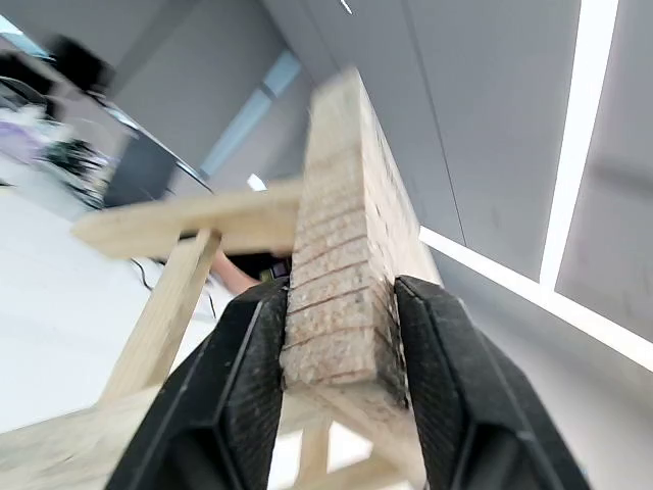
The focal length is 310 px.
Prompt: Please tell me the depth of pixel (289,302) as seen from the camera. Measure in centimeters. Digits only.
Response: 9

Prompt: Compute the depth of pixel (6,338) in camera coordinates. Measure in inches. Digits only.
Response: 11

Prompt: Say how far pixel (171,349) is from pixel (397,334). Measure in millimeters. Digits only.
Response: 98

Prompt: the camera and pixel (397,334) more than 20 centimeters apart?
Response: no

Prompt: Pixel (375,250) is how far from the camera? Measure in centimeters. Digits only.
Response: 9

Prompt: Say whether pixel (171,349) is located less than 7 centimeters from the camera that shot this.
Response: no

